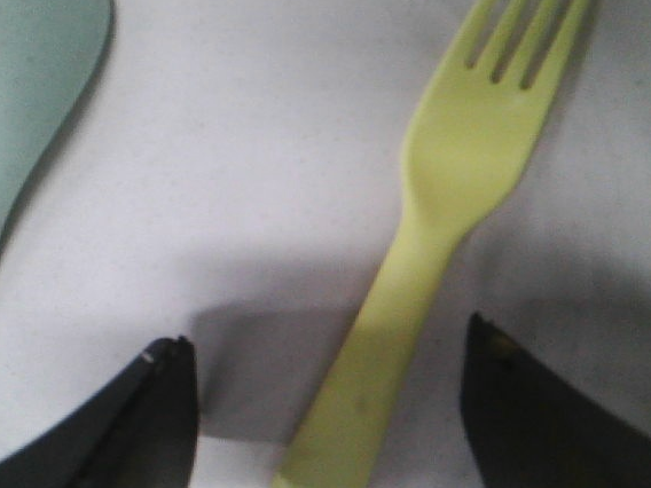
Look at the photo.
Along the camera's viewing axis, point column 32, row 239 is 0.135 m out.
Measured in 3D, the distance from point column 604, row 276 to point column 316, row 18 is 0.085 m.
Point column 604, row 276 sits 0.124 m from the camera.
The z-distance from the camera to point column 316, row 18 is 0.125 m.
